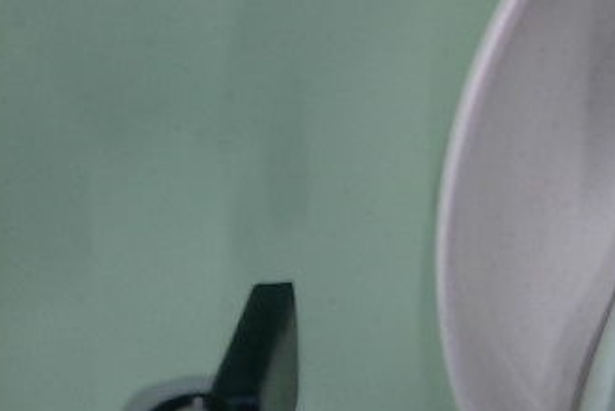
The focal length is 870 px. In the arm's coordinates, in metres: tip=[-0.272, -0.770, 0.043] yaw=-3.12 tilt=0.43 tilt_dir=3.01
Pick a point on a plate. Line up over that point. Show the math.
Plate: at (567, 127)
Going straight down, the gripper lands at: (409, 263)
Offset right in the picture ≈ 0.037 m
Offset up in the picture ≈ 0.026 m
Picture right, in the arm's axes = (cos(yaw), sin(yaw)) = (cos(-3.12), sin(-3.12)) = (-1.000, -0.022)
Picture up, in the arm's axes = (-sin(yaw), cos(yaw)) = (0.022, -1.000)
Move = offset right × picture right + offset up × picture up = 0.037 × (-1.000, -0.022) + 0.026 × (0.022, -1.000) = (-0.036, -0.027) m
Goal = tip + move = (-0.272, -0.770) + (-0.036, -0.027) = (-0.308, -0.797) m
Length of the move = √((-0.036)² + (-0.027)²) = 0.045 m
Lined up already (within 0.02 m)? 0.045 ≥ 0.02, so no
